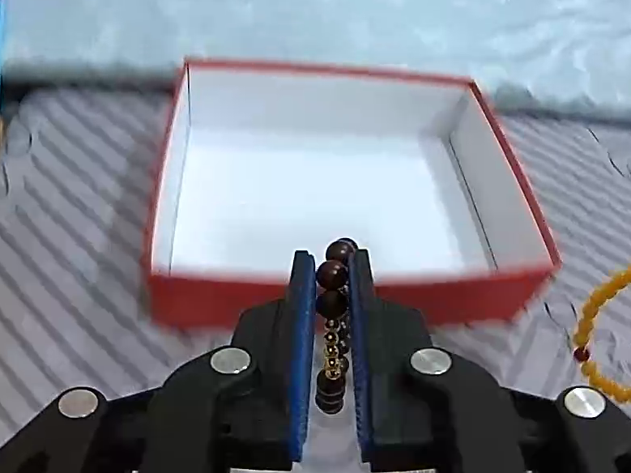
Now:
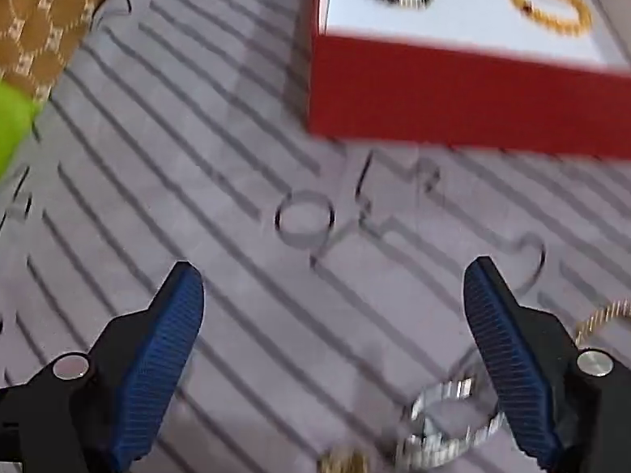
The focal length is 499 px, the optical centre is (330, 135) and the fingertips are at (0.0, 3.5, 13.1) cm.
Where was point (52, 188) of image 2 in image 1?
out of view
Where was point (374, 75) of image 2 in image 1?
[202, 296]
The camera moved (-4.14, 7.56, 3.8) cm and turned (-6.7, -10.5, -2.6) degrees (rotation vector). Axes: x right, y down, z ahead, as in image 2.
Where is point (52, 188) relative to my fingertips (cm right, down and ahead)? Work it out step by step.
In image 1: out of view, so can't triangulate
Depth ≈ 21.2 cm
Right of the camera ≈ -13.3 cm
Down from the camera ≈ 2.5 cm
From the fingertips = (right, down, depth) − fingertips = (-13.3, 2.5, 21.2) − (0.0, 3.5, 13.1) = (-13.3, -1.0, 8.1) cm
Between the fingers? no
